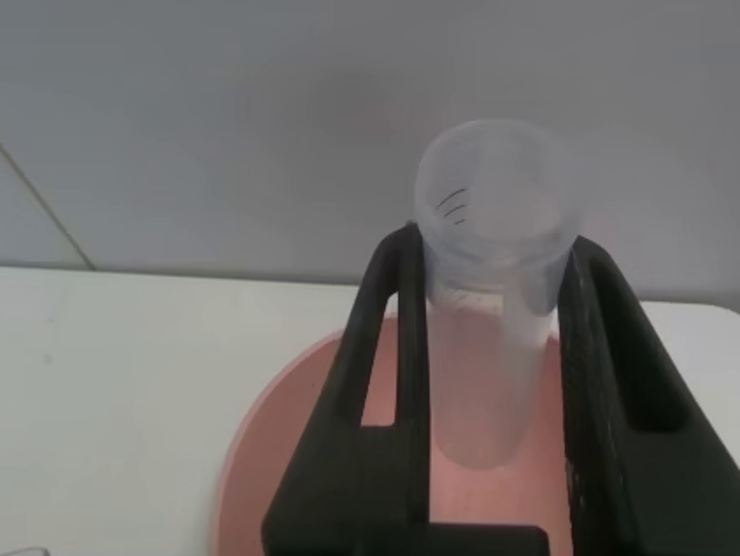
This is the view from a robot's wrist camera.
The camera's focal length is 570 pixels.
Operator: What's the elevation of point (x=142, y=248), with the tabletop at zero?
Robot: Its height is 2.1 centimetres.
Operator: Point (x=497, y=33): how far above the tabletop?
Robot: Its height is 15.8 centimetres.
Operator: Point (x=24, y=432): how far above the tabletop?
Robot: It's 0.0 centimetres up.
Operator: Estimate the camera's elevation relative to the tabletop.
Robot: It's 26.5 centimetres up.
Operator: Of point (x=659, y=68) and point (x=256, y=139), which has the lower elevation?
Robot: Point (x=256, y=139) is lower.
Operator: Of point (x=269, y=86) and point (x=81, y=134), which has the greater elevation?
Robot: Point (x=269, y=86) is higher.
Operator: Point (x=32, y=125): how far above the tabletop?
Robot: Its height is 10.4 centimetres.
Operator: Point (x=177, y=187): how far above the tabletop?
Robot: It's 7.1 centimetres up.
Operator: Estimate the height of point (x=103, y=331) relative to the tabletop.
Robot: Its height is 0.0 centimetres.
